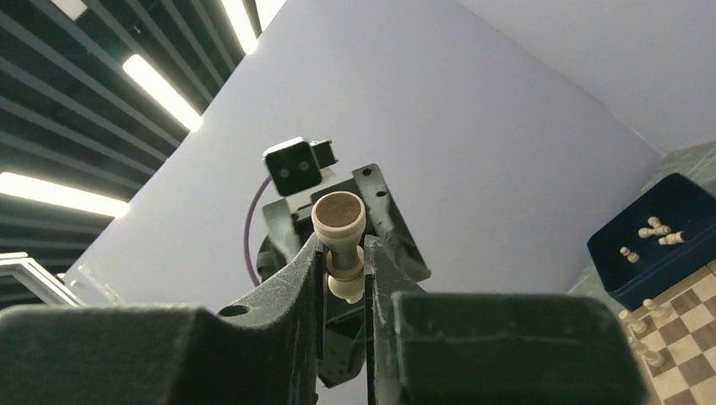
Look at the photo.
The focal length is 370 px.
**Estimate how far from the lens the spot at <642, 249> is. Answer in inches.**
~24.4 in.

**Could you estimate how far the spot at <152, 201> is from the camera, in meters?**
~0.812 m.

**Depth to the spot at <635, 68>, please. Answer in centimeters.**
~66.0 cm.

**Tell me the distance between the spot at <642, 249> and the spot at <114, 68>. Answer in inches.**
~98.9 in.

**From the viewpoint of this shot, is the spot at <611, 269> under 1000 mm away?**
Yes.

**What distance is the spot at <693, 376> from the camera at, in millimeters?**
~385 mm.

